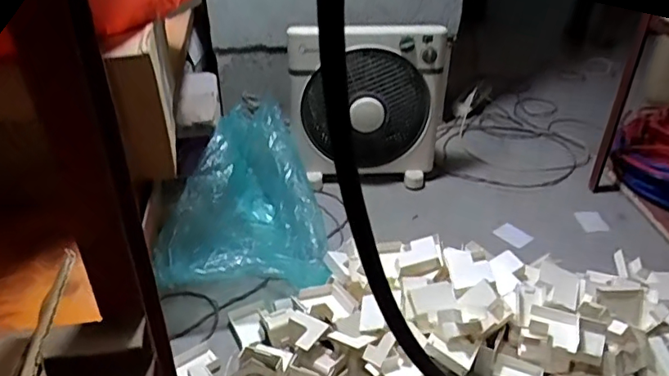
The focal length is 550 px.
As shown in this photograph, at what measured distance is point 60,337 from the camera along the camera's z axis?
405mm

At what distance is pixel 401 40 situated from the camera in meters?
1.165

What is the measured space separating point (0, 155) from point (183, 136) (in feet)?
1.738

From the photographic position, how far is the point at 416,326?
0.865 m

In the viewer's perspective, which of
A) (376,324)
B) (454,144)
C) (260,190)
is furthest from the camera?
(454,144)

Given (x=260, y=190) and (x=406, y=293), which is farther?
(x=260, y=190)

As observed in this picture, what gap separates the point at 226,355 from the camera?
2.858 feet

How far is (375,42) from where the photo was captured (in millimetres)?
1098

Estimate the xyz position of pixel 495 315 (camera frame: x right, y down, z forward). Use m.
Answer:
(0.254, 0.201, 0.864)

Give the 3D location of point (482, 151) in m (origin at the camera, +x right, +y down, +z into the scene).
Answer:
(0.384, -0.095, 1.424)

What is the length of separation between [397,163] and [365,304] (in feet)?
1.541

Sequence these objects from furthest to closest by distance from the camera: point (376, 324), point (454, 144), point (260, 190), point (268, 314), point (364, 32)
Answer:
point (454, 144)
point (260, 190)
point (364, 32)
point (268, 314)
point (376, 324)

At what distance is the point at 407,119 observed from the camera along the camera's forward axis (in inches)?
49.08

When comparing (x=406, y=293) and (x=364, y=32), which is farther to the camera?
(x=364, y=32)

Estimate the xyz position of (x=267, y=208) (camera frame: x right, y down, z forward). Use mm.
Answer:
(-146, 43, 1185)

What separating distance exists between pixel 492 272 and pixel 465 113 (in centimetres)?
74.7

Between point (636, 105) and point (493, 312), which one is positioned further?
point (636, 105)

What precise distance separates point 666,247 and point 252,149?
35.59 inches

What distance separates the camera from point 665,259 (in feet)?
3.507

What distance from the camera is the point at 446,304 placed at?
2.863ft

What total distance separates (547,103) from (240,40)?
921mm

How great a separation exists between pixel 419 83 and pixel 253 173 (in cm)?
42.8

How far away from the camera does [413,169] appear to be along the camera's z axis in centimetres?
128.3
